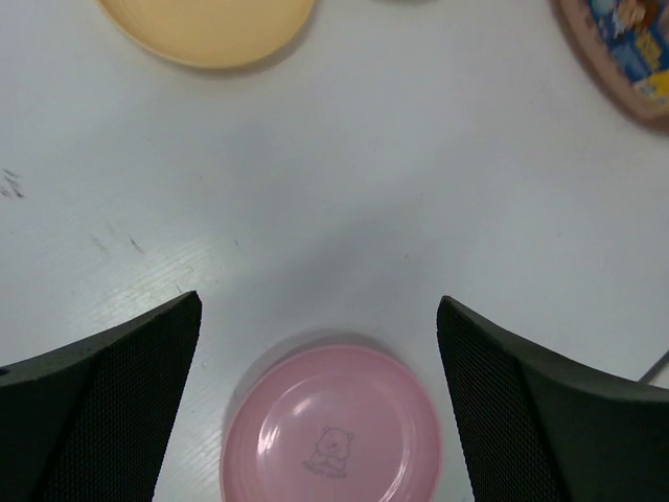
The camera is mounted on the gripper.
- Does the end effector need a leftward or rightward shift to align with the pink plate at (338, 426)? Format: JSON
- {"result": "right"}
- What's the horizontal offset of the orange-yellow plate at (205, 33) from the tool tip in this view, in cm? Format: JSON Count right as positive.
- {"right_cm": -11.3}
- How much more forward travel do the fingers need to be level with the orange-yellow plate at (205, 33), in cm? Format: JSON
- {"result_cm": 30.0}
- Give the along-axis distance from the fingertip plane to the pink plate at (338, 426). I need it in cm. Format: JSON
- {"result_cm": 3.6}
